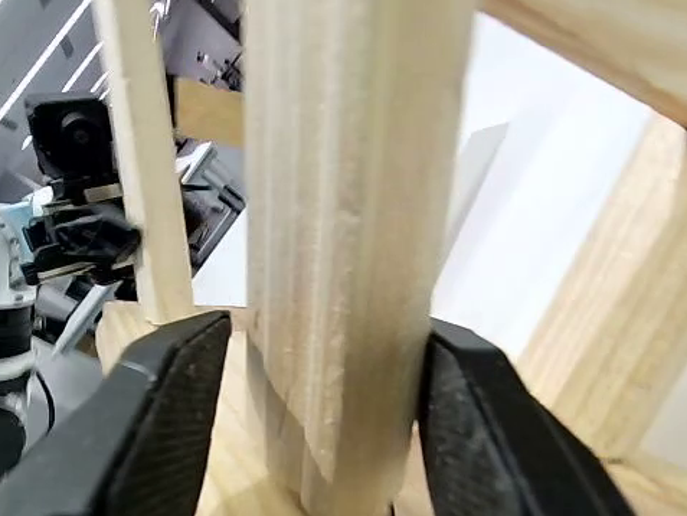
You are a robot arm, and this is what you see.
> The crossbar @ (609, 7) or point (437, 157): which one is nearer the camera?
Point (437, 157).
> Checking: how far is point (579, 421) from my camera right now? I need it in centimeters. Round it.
About 13 centimeters.
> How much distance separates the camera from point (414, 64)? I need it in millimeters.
About 71 millimeters.
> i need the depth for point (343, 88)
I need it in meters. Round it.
About 0.07 meters.
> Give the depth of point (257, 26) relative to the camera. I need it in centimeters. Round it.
About 9 centimeters.
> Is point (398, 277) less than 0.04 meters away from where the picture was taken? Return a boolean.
False
